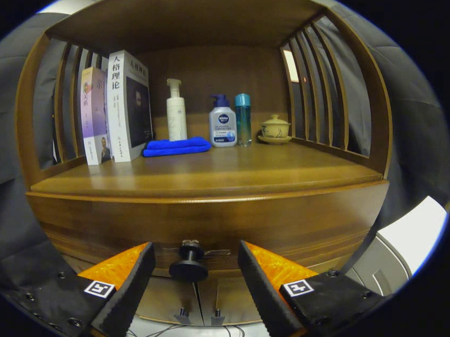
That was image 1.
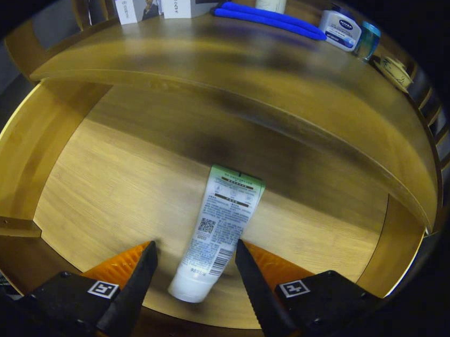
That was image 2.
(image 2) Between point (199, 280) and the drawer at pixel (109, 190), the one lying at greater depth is the drawer at pixel (109, 190).
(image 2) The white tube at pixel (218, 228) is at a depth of 0.14 metres.
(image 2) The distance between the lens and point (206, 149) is 0.19 metres.
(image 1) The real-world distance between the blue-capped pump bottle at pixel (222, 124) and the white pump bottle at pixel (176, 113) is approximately 0.11 metres.
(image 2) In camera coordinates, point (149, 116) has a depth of 0.19 metres.
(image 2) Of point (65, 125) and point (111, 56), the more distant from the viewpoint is point (65, 125).
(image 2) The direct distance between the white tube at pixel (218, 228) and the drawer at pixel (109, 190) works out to 0.12 metres.
